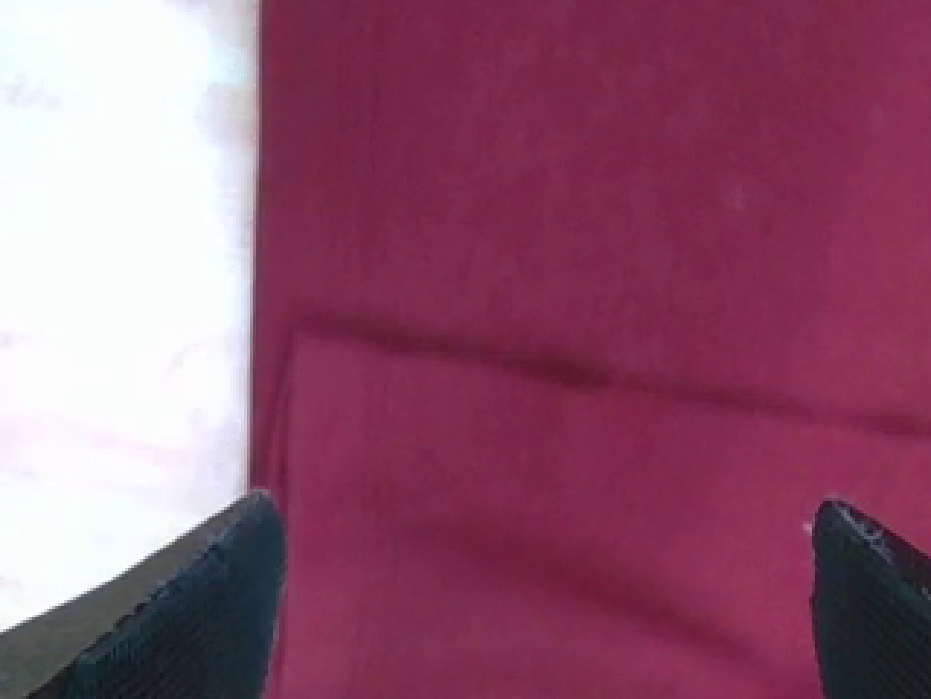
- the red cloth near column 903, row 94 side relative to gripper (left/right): right
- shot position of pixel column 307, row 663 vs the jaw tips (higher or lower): lower
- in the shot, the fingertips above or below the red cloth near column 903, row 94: below
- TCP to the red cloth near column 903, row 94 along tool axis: 14 centimetres
